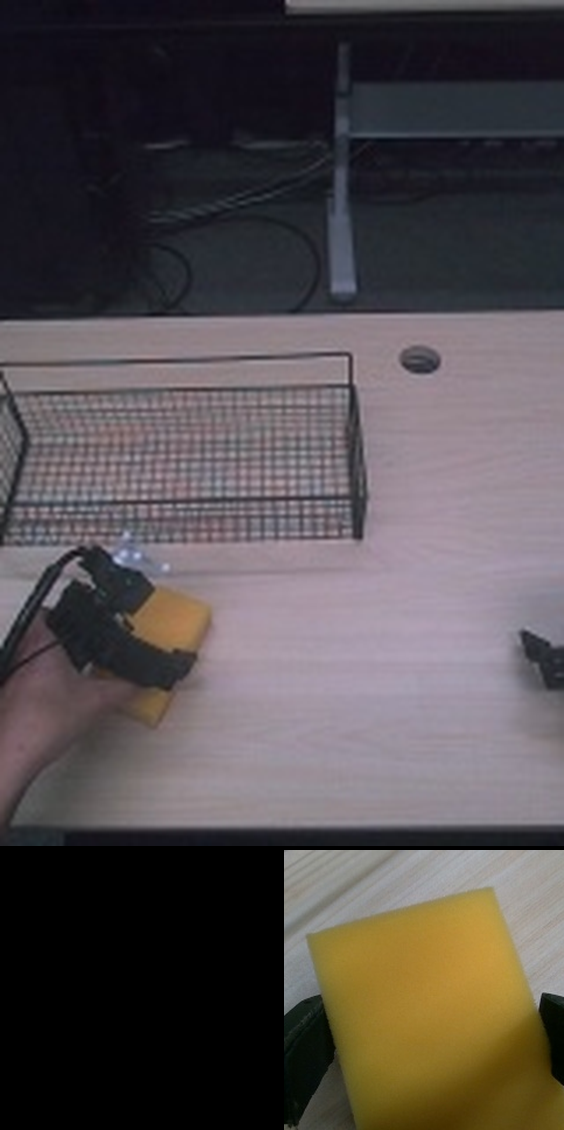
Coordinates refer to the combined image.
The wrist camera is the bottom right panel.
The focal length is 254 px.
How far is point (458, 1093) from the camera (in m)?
0.075
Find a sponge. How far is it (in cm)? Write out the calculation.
Location: (429, 1008)
Edges: (339, 1058), (533, 1007)
Size in the image = √((533 − 339)² + (1058 − 1007)²) = 201 px
Actual size ≈ 6.3 cm
Depth = focal length × actual size ÷ size in the image = 254 × 6.3 ÷ 201 = 8.0 cm
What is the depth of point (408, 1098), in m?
0.074
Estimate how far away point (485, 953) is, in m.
0.083
